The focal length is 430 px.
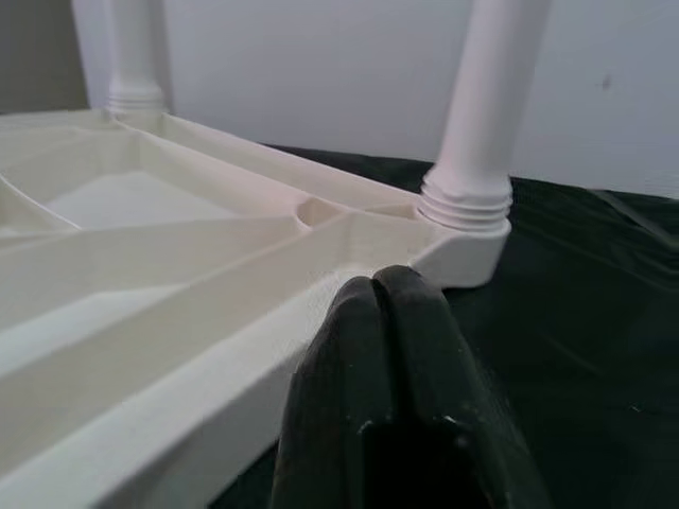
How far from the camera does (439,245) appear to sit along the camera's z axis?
231mm

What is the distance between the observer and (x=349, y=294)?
8.4 centimetres

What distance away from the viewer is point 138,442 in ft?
0.412

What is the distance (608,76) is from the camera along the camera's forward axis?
45.8cm

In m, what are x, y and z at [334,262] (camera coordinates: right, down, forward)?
(-0.002, 0.008, 0.221)

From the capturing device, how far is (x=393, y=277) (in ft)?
0.272

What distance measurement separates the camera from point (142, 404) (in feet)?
0.453

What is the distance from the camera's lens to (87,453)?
0.125 m

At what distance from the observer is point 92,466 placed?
0.121 metres

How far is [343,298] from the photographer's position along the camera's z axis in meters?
0.090
